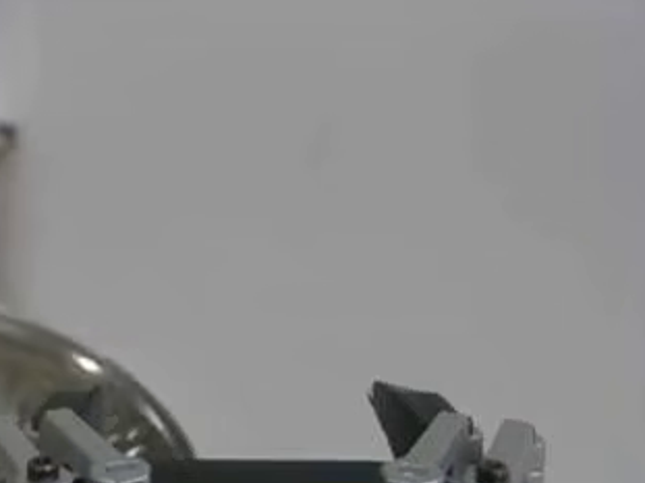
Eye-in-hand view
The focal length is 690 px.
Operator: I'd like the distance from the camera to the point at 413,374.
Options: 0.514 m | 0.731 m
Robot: 0.514 m
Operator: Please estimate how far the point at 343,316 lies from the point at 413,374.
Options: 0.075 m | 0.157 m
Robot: 0.075 m
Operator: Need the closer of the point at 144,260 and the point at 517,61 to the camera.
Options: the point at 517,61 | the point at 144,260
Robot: the point at 517,61
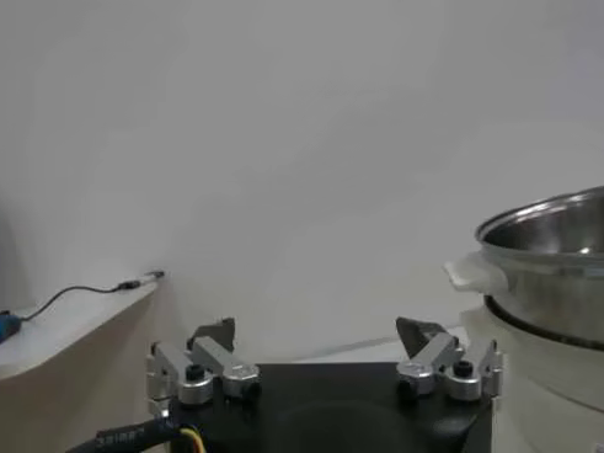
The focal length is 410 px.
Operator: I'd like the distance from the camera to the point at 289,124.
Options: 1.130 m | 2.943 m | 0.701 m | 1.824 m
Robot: 0.701 m
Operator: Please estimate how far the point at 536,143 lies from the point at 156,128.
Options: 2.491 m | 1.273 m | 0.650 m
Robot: 0.650 m
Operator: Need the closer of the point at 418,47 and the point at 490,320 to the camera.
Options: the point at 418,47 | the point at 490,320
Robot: the point at 490,320
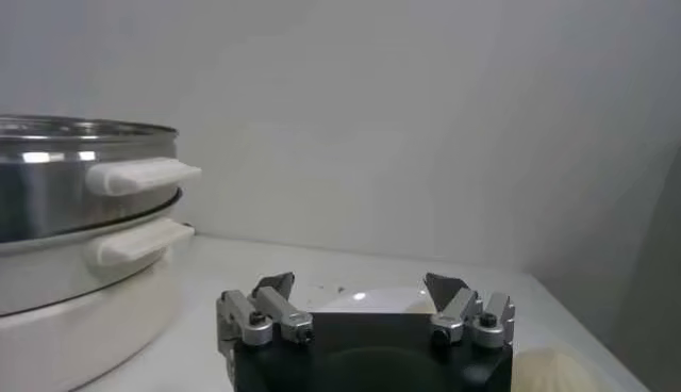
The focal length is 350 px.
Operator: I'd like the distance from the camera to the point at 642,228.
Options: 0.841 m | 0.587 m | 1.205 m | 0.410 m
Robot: 0.587 m
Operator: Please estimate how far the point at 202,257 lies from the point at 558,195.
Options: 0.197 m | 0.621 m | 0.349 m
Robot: 0.621 m
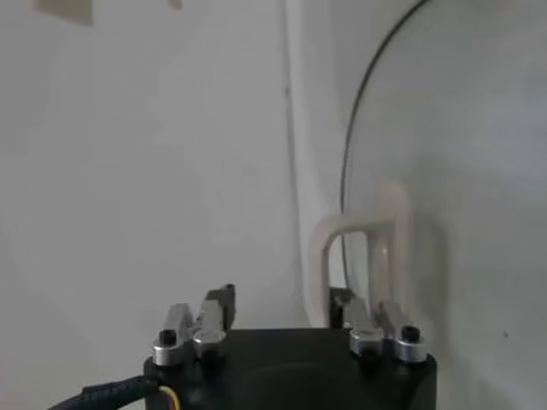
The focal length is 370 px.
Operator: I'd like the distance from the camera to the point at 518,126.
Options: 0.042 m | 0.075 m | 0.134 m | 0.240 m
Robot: 0.134 m
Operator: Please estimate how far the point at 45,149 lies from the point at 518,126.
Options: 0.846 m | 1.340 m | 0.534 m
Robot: 0.534 m
